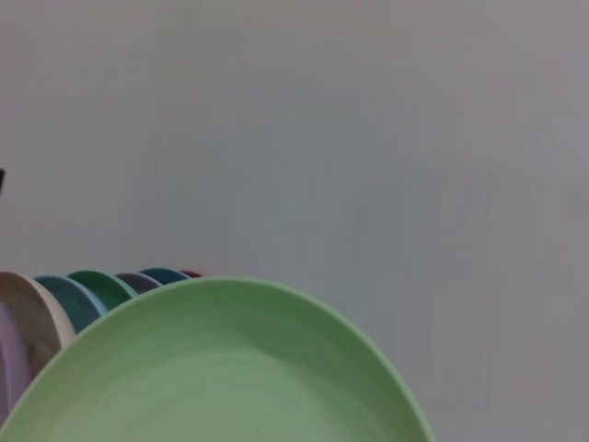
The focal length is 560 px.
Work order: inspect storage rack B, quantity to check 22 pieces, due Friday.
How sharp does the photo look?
It looks soft and slightly blurry, with little fine detail.
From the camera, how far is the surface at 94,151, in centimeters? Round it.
Approx. 61 centimetres
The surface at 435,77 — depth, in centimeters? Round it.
Approx. 46 centimetres
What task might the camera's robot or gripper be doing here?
It may be handling one of the coloured, round-edged dish-like items, though no action is clearly shown.
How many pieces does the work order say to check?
22 pieces
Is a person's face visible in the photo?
No, there is no face in view.
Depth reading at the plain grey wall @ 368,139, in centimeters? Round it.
Approx. 48 centimetres
